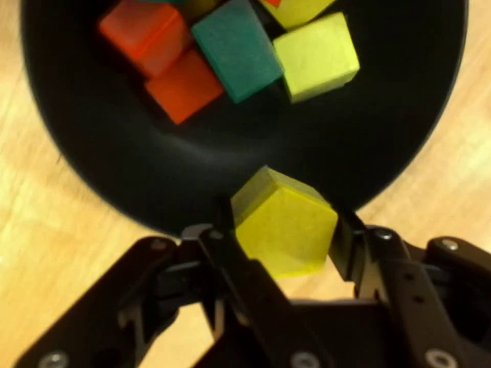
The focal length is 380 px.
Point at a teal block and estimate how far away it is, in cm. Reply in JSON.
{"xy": [239, 51], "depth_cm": 17.4}
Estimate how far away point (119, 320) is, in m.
0.087
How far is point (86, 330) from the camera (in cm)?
8.3
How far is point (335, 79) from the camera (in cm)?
19.1
